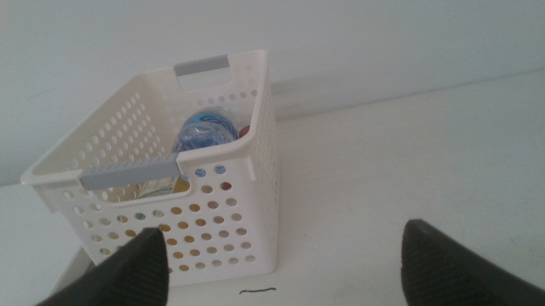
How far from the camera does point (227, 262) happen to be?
33.5 centimetres

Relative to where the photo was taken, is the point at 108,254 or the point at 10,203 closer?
the point at 108,254

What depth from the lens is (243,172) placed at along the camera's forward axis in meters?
0.274

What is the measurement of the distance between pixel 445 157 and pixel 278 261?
0.235 meters

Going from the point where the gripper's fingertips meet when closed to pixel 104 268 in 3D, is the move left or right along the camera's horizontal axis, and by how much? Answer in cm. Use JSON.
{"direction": "left", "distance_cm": 4.4}

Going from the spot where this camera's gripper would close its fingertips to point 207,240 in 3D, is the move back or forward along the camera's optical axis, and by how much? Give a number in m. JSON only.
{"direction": "forward", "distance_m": 0.198}

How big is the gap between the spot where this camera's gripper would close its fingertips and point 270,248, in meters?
0.224

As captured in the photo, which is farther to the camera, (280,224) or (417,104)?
(417,104)

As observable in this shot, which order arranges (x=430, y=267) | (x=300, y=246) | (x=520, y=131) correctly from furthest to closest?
(x=520, y=131)
(x=300, y=246)
(x=430, y=267)

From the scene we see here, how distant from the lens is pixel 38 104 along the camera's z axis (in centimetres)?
61.3

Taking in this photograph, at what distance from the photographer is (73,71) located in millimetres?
587

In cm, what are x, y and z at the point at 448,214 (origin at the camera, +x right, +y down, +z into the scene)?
(16.4, 5.7, 36.9)

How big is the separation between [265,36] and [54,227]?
38.6 centimetres

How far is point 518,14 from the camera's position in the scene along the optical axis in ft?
1.864

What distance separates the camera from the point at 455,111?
0.537 metres

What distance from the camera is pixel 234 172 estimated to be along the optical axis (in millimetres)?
271

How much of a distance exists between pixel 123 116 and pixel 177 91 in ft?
0.294

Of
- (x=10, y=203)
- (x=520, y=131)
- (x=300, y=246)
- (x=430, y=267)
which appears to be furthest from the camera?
(x=10, y=203)

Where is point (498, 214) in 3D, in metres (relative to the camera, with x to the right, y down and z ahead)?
(0.204, 0.055, 0.355)

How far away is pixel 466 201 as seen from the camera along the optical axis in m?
0.379

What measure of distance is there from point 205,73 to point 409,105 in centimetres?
30.5

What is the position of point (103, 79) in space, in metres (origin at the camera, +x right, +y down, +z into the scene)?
(-0.266, -0.117, 0.596)

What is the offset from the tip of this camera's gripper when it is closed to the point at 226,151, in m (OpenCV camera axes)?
(-0.037, -0.031, 0.136)

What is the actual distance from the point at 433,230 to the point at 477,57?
1.935 feet

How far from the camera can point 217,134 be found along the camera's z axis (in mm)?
379

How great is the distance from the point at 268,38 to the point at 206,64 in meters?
0.124
